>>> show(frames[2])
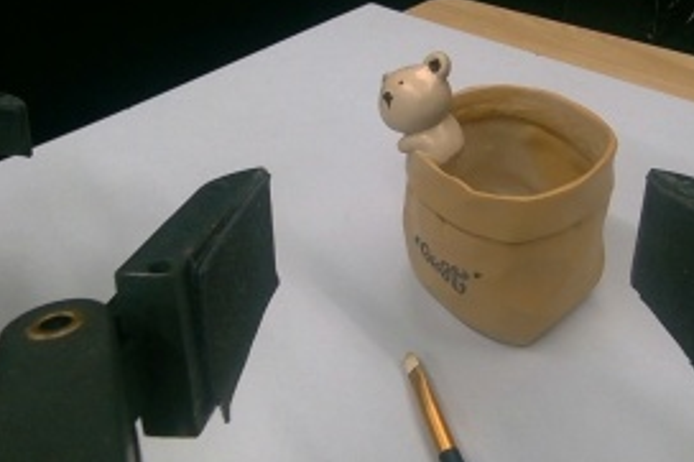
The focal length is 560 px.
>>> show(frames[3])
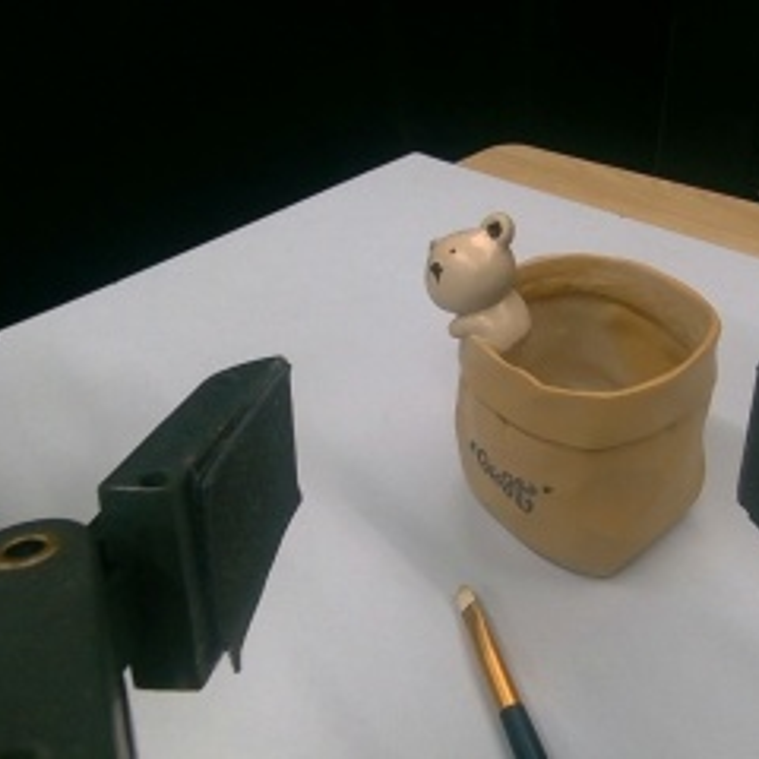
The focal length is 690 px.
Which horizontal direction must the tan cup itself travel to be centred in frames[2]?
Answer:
left
